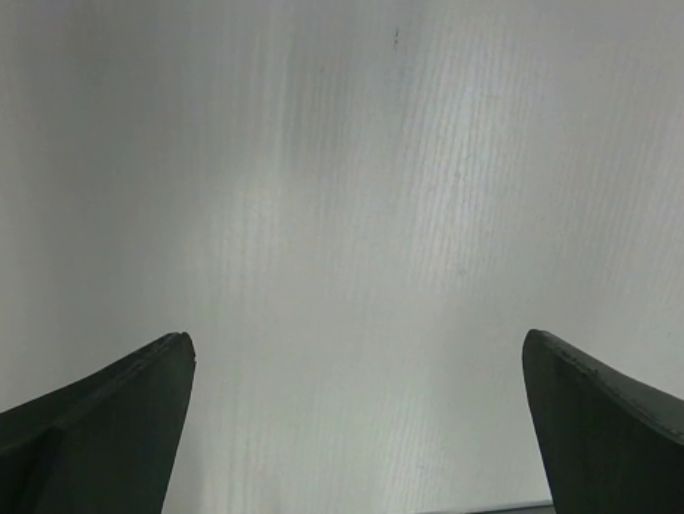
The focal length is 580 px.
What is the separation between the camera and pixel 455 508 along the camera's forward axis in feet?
1.168

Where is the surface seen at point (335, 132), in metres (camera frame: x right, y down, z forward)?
(-0.003, -0.052, 0.243)

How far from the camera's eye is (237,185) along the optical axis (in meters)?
0.245

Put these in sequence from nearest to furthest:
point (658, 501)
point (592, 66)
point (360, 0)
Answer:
point (658, 501) < point (360, 0) < point (592, 66)

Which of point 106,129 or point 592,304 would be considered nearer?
point 106,129

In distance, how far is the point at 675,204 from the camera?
290 millimetres

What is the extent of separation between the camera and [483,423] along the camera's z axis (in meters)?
0.329

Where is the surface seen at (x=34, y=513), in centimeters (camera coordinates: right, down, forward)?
(-4.2, 3.5, 7.8)

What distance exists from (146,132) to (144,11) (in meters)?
0.045

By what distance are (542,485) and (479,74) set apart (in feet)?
0.865

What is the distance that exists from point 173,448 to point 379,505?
0.792ft

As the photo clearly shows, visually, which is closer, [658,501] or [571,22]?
[658,501]

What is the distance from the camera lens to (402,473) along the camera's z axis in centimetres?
33.4

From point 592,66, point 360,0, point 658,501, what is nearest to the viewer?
point 658,501

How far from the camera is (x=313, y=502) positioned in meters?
0.330

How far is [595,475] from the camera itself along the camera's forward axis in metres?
0.102

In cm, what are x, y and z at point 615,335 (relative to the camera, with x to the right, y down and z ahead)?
(15.5, 4.5, 31.9)

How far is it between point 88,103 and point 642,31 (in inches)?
9.20

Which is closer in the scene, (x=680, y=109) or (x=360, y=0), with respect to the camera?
(x=360, y=0)

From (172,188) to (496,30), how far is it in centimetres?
15.0

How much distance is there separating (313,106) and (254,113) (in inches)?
0.95

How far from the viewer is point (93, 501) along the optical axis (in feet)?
0.310

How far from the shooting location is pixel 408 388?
308mm
